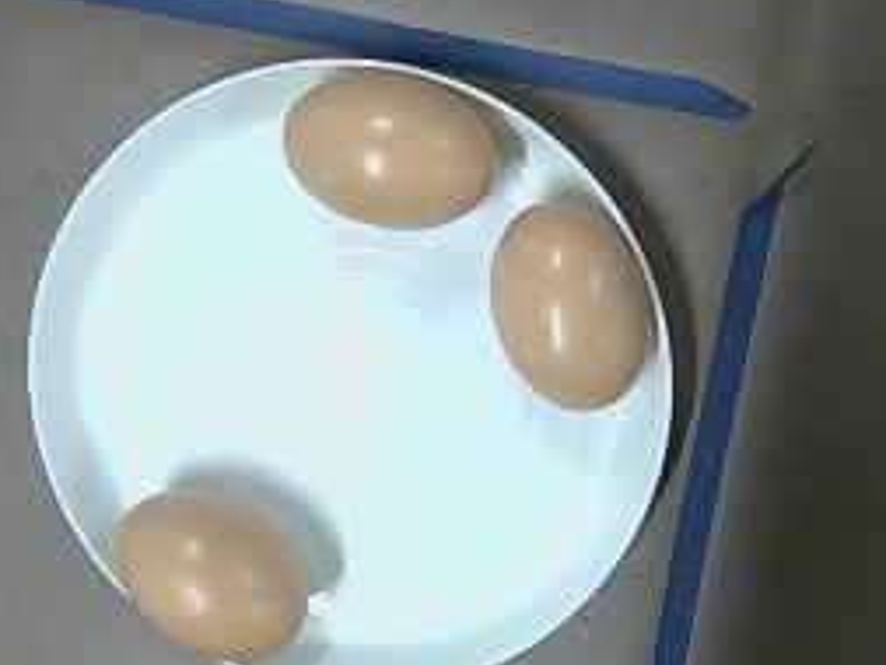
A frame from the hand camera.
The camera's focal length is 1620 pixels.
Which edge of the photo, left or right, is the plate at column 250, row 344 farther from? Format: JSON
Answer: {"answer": "right"}
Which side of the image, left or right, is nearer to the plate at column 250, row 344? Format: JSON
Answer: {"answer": "left"}
